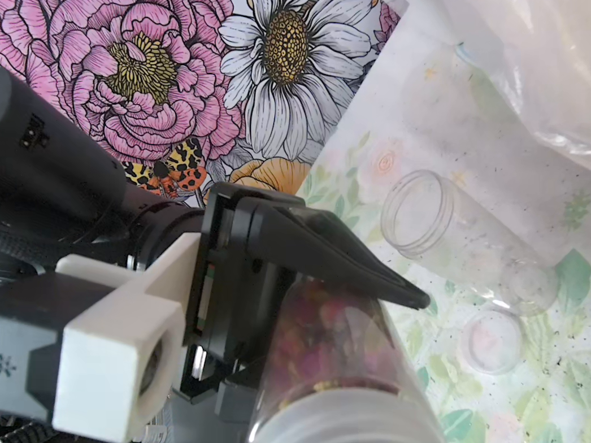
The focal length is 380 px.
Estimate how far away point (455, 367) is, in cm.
38.4
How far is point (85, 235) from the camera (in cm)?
17.9
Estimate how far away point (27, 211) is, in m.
0.158
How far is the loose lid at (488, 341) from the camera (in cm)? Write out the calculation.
Real span ≈ 6.0 cm
Edge pixels: (460, 341), (524, 341)
Apparent span = 524 - 460 = 64 px
Distance = focal length · real span / apparent span = 380 · 6.0 / 64 = 35.6 cm
